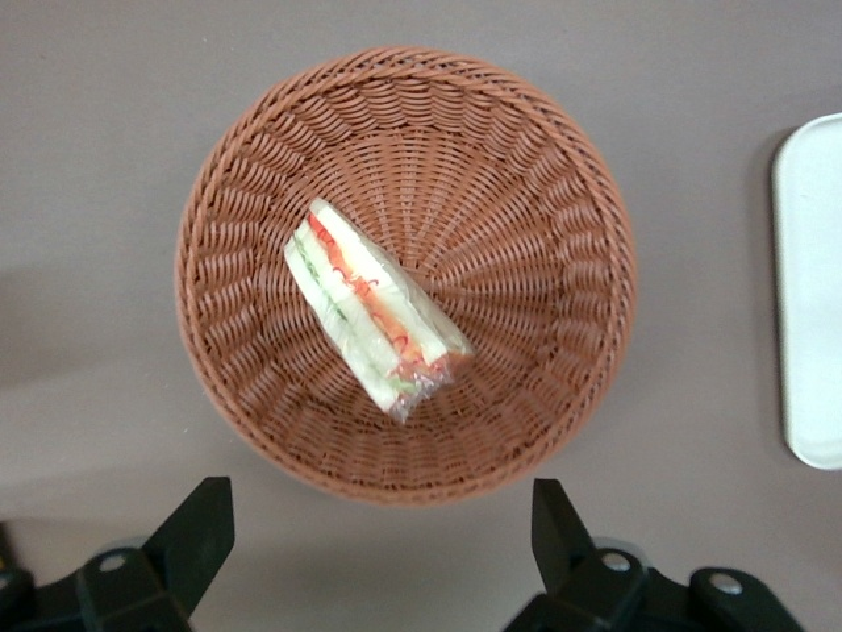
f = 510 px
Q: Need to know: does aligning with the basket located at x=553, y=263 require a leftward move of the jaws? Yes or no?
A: No.
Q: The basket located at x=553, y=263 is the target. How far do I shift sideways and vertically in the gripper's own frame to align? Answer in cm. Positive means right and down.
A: (10.5, -6.0)
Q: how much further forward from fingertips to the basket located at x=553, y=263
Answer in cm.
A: 21.1
